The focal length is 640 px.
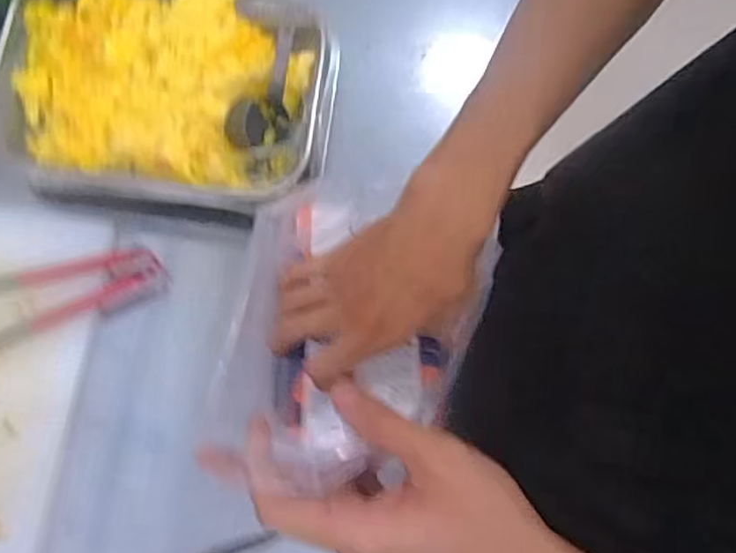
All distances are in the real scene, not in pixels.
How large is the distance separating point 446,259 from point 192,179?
0.29 m

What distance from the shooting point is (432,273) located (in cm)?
38.8

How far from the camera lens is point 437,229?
38.8 centimetres

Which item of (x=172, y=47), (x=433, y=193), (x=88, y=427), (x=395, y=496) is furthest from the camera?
(x=172, y=47)

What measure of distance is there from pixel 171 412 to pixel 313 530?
0.32 meters

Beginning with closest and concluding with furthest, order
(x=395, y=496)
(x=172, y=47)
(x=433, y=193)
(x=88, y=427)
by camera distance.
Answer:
(x=395, y=496) < (x=433, y=193) < (x=88, y=427) < (x=172, y=47)

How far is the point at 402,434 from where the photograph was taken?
0.29m

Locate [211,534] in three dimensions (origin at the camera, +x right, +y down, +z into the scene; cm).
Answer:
(-13.7, 22.5, 53.7)

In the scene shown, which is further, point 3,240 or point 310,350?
point 3,240

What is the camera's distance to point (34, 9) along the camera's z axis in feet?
2.00

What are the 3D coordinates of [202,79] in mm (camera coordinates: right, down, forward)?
(-157, -182, 599)

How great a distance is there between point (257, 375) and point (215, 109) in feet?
0.81

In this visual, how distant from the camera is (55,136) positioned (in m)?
0.58

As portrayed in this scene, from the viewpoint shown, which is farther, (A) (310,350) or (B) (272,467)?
(A) (310,350)

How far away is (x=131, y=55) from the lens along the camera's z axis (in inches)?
23.54

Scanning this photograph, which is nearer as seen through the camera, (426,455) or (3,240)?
(426,455)

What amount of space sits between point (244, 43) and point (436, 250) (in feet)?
1.15

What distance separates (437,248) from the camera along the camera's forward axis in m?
0.39

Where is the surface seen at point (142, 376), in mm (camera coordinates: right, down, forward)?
(-207, 91, 565)

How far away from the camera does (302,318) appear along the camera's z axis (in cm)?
43.1

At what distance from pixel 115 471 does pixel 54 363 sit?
0.11 m

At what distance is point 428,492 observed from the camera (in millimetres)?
279

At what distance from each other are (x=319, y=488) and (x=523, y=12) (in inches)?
11.10
